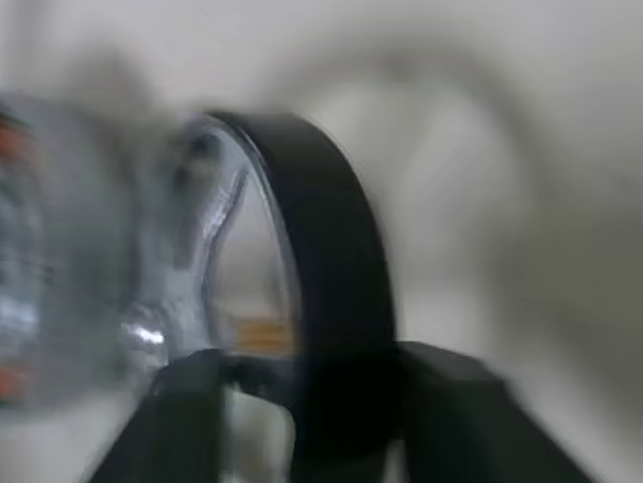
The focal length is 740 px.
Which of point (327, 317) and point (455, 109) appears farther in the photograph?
point (455, 109)

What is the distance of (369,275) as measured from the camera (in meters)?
0.096

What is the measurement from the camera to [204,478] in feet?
0.228

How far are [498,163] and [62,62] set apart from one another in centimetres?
14.7

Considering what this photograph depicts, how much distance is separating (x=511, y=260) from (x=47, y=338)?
10.6 centimetres

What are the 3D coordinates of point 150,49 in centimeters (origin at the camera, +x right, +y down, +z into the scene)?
(-4.4, -4.9, 18.9)

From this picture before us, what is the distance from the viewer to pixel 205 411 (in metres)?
0.079

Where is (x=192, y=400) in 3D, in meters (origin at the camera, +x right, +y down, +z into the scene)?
(-0.014, 0.018, 0.080)

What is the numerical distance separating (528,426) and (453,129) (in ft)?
0.213

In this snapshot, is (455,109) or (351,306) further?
(455,109)

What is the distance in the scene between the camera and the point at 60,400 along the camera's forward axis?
0.181 metres

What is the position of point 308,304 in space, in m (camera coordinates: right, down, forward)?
(-0.002, 0.008, 0.090)

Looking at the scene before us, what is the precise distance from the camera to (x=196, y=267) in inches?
5.49

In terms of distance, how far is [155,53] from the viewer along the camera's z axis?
18.7 cm

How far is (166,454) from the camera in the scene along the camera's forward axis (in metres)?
0.072

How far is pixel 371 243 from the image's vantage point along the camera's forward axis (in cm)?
9.8

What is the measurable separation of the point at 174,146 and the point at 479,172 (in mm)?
53

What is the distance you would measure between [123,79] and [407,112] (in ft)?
0.304

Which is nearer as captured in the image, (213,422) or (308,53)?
(213,422)

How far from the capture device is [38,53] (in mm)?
228

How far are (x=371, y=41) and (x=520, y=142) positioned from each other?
3.6 centimetres
